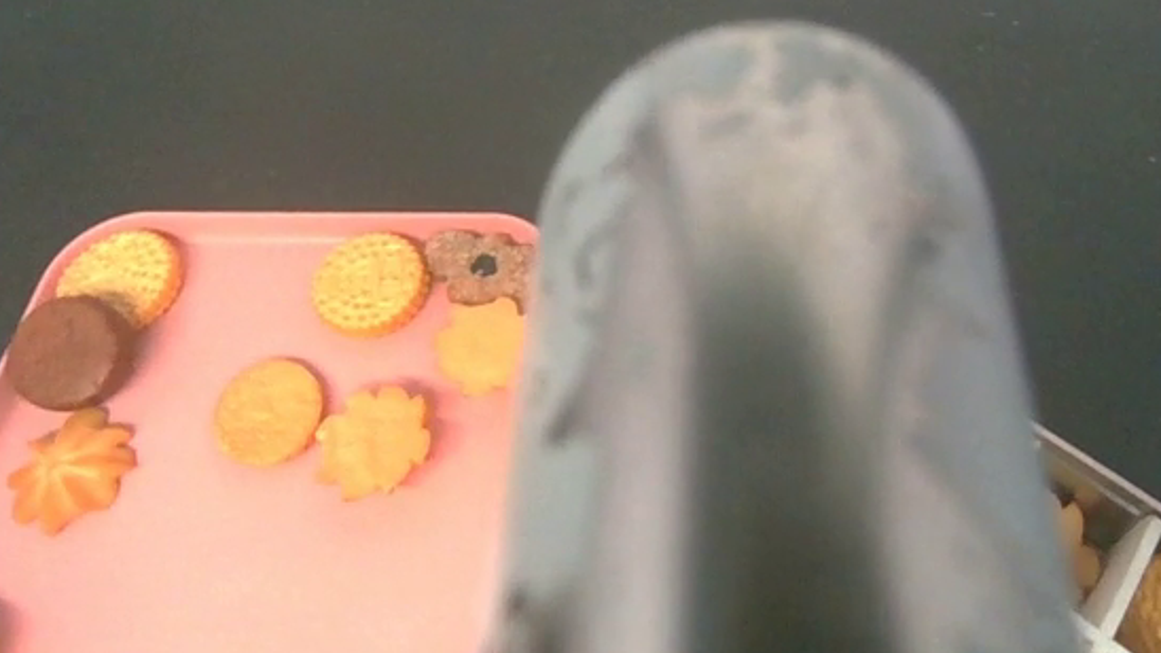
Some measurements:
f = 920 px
Prompt: As a diptych made by cutting this image in two, which panel shows the orange cookie near (268, 410), right or left?
Response: left

Prompt: Suppose the image were accidentally flipped left-to-right. On which side of centre would the dark brown cookie near (68, 365) then be, right or left?
Response: right

Prompt: Want the tray near (236, 590) closer to the image centre? Push it from which side, right or left?
Response: left

Prompt: Which way would a fan aimed from the orange cookie near (268, 410) at the dark brown cookie near (68, 365) push the air, right or left as seen by the camera?
Response: left

